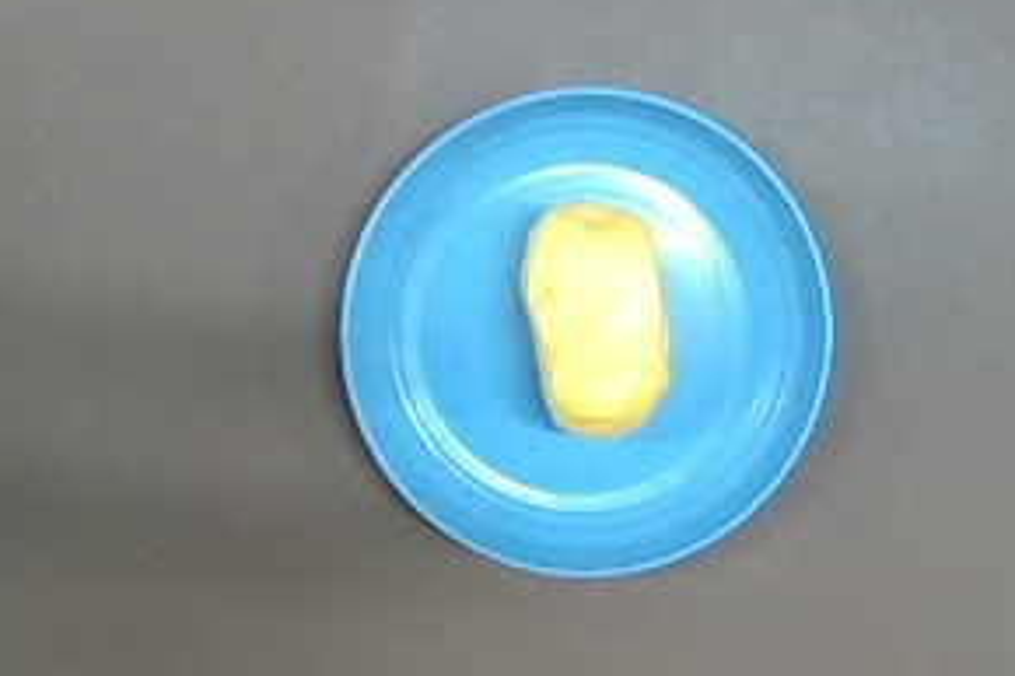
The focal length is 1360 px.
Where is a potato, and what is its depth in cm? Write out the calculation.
Position in the image: (596, 316)
Endpoints: (580, 205), (613, 437)
Size in the image = √((613 − 580)² + (437 − 205)²) = 234 px
Actual size ≈ 9.1 cm
Distance from the camera = focal length × actual size / size in the image = 1360 × 9.1 / 234 = 52.9 cm
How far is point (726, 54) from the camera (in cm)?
55.6
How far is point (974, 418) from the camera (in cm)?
57.7
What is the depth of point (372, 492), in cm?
57.0
